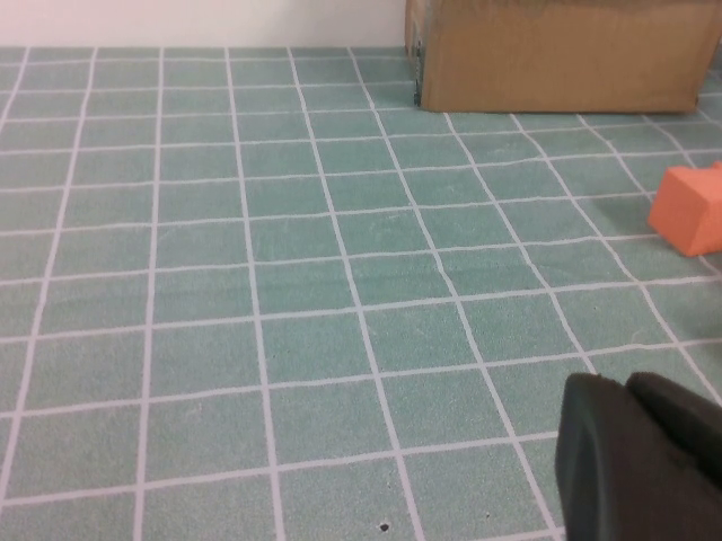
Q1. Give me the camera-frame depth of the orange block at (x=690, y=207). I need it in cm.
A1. 36.2 cm.

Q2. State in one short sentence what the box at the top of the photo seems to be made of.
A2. It seems to be made of cardboard.

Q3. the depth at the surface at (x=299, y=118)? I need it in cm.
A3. 46.3 cm.

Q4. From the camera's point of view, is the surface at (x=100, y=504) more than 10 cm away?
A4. Yes.

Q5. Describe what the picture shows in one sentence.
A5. A flat surface marked with a grid of pale lines has a brown box at the back and an orange block at the right edge, with part of a dark gripper in the lower right corner.

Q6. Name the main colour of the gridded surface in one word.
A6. Green

